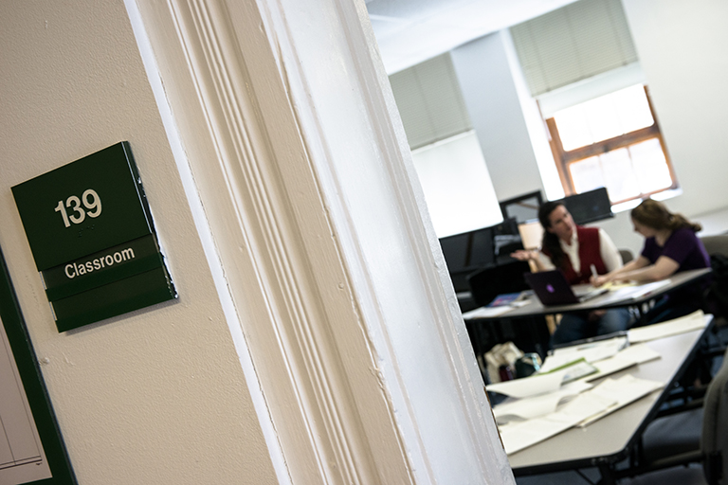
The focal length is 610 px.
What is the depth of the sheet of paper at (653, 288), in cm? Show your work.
Edge pixels: (630, 296), (670, 279)
True size ≈ 26.2 cm
Apparent size = √((670 - 630)² + (296 - 279)²) = 43 px
Depth = focal length × true size / apparent size = 610 × 26.2 / 43 = 371.7 cm
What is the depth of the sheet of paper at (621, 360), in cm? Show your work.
Edge pixels: (582, 379), (659, 353)
True size ≈ 34.0 cm
Apparent size = √((659 - 582)² + (379 - 353)²) = 81 px
Depth = focal length × true size / apparent size = 610 × 34.0 / 81 = 256.0 cm
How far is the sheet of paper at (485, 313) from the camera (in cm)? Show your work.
Edge pixels: (462, 315), (514, 309)
True size ≈ 39.1 cm
Apparent size = √((514 - 462)² + (315 - 309)²) = 52 px
Depth = focal length × true size / apparent size = 610 × 39.1 / 52 = 458.7 cm
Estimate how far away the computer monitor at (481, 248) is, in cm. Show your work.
Edge pixels: (479, 229), (479, 267)
True size ≈ 35.5 cm
Apparent size = 267 - 229 = 38 px
Depth = focal length × true size / apparent size = 610 × 35.5 / 38 = 569.9 cm
